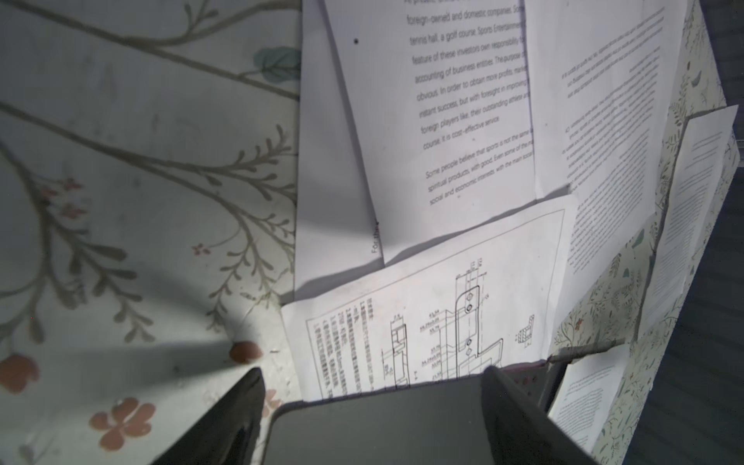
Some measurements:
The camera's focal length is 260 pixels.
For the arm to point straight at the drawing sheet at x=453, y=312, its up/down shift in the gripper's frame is 2.3 centimeters down.
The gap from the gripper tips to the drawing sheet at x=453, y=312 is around 8.1 centimeters.
